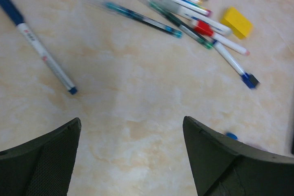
Which way must you shift to be aligned with the lone pen at x=41, y=51: left or right?
=> left
How far away does the lone pen at x=41, y=51 sit from the point where this was shot? In centimeters, please.
=> ~20.9 cm
